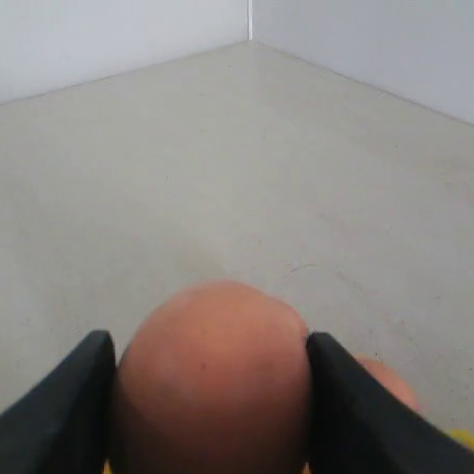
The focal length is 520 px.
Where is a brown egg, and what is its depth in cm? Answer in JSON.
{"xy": [211, 391], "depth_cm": 8.9}
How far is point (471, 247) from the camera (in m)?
0.327
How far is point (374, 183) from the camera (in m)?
0.396
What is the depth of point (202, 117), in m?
0.517
